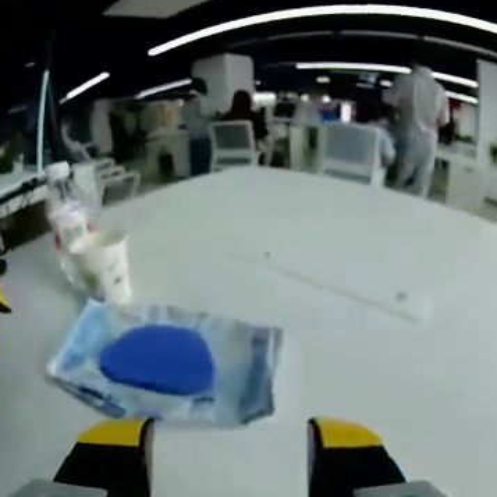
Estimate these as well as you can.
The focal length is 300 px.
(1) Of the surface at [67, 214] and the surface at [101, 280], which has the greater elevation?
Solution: The surface at [67, 214]
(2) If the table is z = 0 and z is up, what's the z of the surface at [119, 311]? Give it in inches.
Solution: About 0.7 in
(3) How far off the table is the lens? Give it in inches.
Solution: About 7.8 in
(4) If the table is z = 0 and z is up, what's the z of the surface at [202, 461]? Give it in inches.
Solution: About 0.0 in
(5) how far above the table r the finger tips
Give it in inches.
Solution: About 3.2 in
